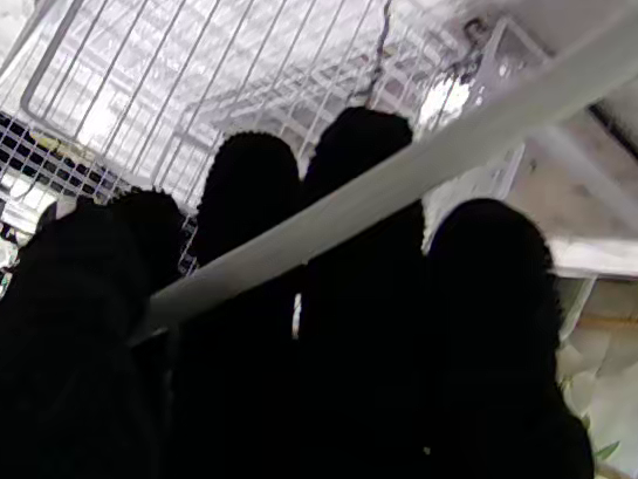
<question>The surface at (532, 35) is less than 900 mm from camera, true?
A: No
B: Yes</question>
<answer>B</answer>
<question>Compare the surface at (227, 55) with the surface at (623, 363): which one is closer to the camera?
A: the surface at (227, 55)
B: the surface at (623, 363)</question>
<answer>A</answer>
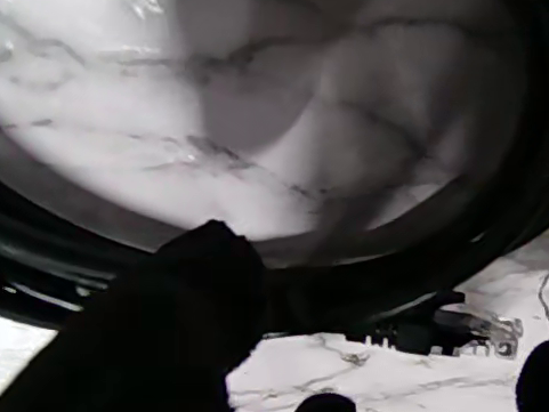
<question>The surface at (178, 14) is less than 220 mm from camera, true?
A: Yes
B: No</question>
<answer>A</answer>
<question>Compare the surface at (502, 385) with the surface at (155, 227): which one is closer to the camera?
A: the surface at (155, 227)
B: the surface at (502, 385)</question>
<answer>A</answer>
